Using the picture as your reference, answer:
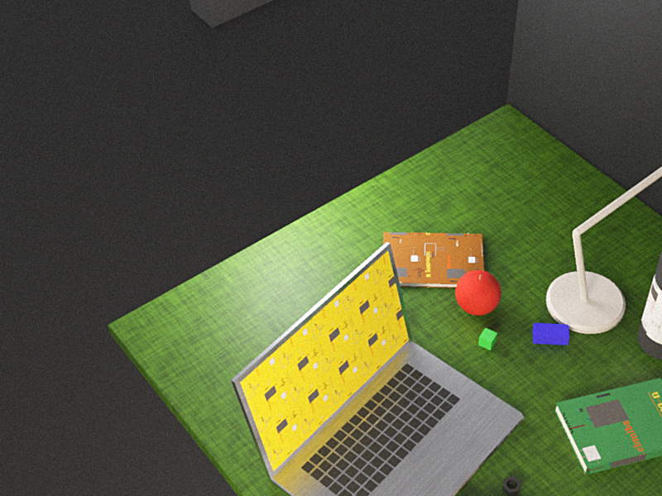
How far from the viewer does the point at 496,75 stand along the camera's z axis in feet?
12.285

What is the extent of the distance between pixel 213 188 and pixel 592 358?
1.783 m

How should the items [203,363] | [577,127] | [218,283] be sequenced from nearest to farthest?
1. [203,363]
2. [218,283]
3. [577,127]

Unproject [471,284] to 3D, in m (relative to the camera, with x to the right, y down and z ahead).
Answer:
(0.239, 0.063, 1.887)

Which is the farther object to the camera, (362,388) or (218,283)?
(218,283)

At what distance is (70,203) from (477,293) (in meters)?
1.841

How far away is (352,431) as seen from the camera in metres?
1.763

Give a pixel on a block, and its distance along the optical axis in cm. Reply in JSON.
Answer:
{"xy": [550, 334], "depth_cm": 187.3}

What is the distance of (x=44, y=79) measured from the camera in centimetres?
379.2

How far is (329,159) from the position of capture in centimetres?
348.4

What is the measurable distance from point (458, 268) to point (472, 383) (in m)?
0.255

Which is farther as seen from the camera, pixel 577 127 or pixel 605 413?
pixel 577 127

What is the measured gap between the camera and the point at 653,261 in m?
2.004

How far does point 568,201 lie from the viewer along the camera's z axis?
2.113 meters

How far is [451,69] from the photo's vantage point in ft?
12.384

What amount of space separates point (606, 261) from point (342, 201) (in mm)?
508

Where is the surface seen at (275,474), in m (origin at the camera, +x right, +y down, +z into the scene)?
(-0.086, 0.352, 1.713)

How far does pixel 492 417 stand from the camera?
5.817 ft

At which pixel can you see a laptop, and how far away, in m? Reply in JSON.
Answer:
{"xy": [366, 400], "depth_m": 1.802}
